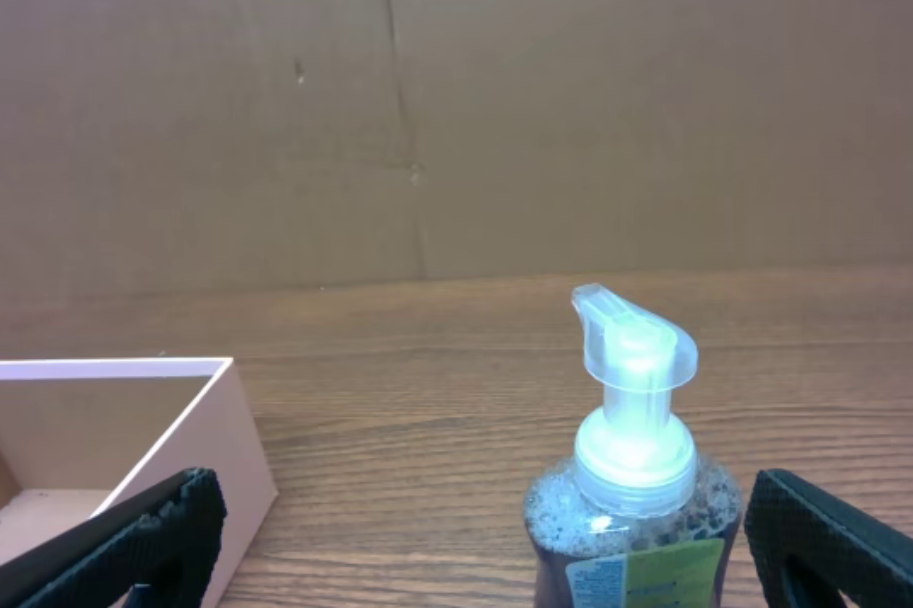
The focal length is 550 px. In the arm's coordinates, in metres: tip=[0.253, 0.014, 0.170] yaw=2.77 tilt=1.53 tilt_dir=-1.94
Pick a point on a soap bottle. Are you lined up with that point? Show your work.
Soap bottle: at (632, 489)
Where the gripper would land if lowered vertically: below the image
Gap right in the image ~ 0.047 m
Gap up in the image ~ 0.069 m
Image right, in the arm's axes = (cos(yaw), sin(yaw)) = (cos(2.77), sin(2.77)) = (-0.932, 0.363)
Image up, in the arm's axes = (-sin(yaw), cos(yaw)) = (-0.363, -0.932)
Move = gap right * image right + gap up * image up = 0.047 * (-0.932, 0.363) + 0.069 * (-0.363, -0.932) = (-0.069, -0.047) m
Goal = tip + move = (0.253, 0.014) + (-0.069, -0.047) = (0.184, -0.033) m
Distance to move = sqrt((-0.069)**2 + (-0.047)**2) = 0.083 m
Lined up (within 0.02 m)? 0.083 >= 0.02, so no
